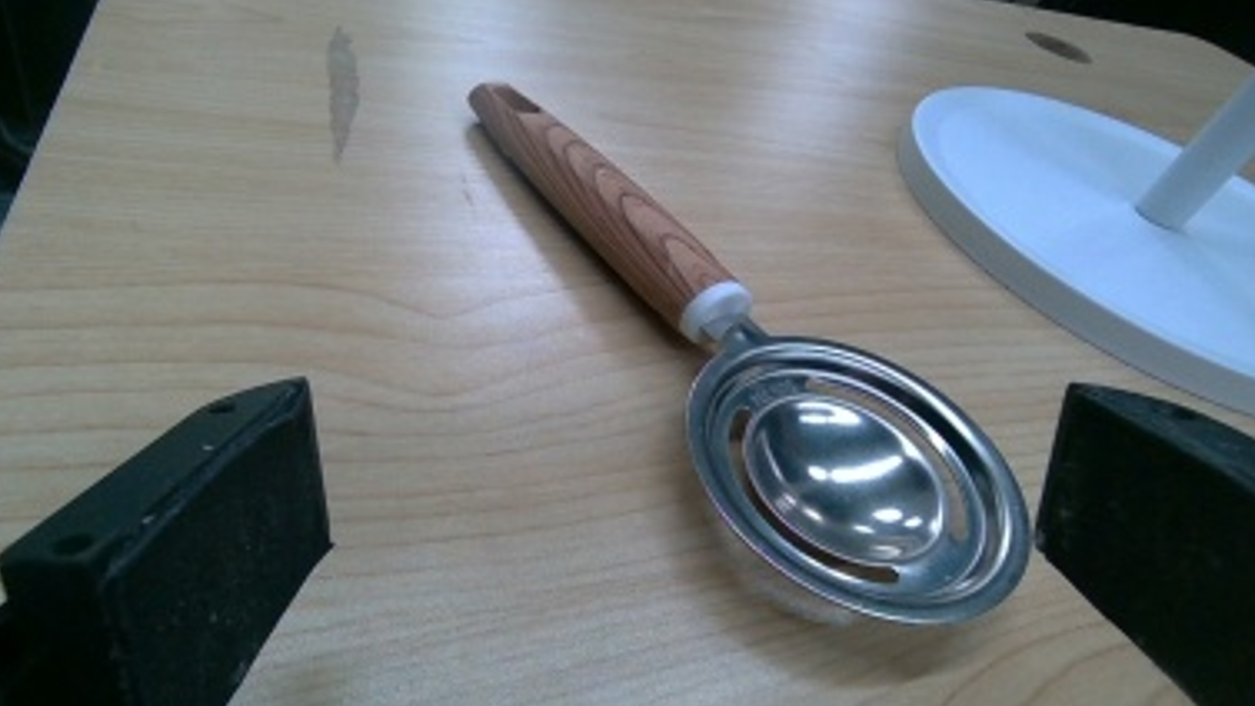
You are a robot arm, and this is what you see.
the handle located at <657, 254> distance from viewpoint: 17.6 centimeters
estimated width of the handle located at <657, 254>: 1.9 centimeters
